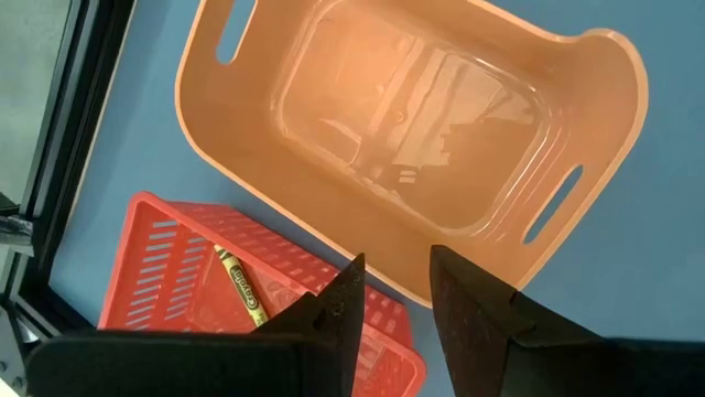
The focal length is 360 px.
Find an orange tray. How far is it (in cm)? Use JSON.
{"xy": [419, 143], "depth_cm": 17.8}
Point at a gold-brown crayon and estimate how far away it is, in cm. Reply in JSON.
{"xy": [239, 288], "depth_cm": 21.9}
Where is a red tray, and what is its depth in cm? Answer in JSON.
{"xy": [176, 265], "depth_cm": 21.2}
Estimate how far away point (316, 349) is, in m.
0.043
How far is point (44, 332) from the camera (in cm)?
27.1
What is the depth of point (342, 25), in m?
0.181
